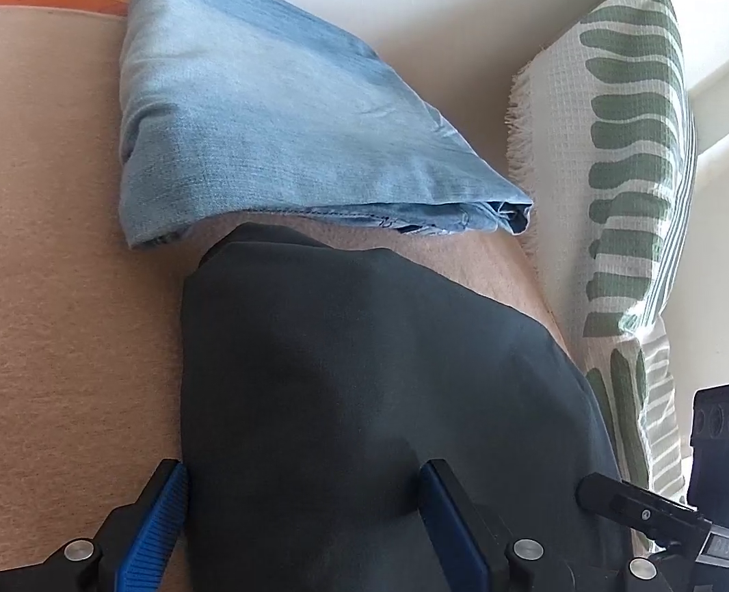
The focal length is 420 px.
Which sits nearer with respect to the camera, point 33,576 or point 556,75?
point 33,576

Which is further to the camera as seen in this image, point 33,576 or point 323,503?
point 323,503

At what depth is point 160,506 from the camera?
77mm

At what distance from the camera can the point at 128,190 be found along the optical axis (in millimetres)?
117

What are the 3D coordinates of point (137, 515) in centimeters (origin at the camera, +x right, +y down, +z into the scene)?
(-4.8, 4.6, 7.1)

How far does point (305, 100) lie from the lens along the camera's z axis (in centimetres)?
19.8

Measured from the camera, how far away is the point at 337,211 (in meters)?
0.17

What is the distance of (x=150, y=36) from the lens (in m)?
0.14

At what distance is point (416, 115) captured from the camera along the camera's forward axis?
0.28 metres

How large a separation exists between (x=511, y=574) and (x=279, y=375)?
0.07 metres

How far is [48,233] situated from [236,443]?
9.5 centimetres

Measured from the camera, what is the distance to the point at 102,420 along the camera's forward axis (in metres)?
0.10

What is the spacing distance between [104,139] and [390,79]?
0.788ft

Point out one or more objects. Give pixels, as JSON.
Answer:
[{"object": "dark folded pants", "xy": [366, 448]}]

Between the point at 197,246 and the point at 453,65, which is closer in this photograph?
the point at 197,246

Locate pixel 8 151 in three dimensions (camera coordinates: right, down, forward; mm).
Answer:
(-131, -63, 111)

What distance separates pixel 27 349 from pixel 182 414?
5.1 cm

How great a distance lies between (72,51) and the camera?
0.514 feet
